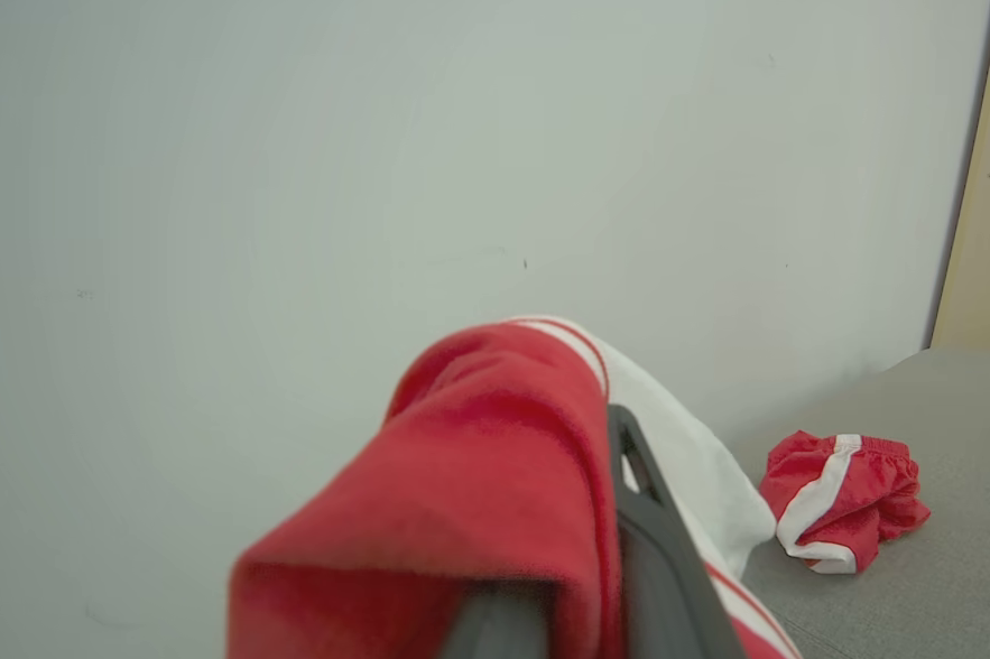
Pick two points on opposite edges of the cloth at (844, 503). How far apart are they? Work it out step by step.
Actual size ≈ 12.7 cm
Opposite edges: (840, 573), (848, 435)
Apparent size = sqrt((848 - 840)^2 + (573 - 435)^2) = 138 px
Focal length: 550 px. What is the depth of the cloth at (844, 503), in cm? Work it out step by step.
Depth = focal length * actual size / apparent size = 550 * 12.7 / 138 = 50.6 cm
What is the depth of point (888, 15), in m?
0.93
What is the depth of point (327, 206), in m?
0.44
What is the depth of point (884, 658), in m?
0.43
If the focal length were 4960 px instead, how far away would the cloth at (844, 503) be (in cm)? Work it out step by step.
Depth = focal length * actual size / apparent size = 4960 * 12.7 / 138 = 456.5 cm
